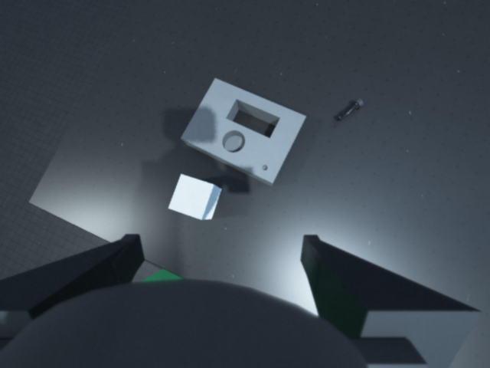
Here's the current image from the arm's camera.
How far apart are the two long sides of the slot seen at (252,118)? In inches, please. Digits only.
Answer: 1.2
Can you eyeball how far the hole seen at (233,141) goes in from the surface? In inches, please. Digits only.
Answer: 0.7
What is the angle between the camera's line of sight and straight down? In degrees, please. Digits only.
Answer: 10
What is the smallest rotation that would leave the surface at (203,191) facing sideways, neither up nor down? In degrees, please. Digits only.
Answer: 90
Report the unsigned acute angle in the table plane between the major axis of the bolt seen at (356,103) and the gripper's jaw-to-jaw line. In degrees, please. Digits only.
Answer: 38
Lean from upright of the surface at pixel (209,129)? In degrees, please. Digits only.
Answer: 90
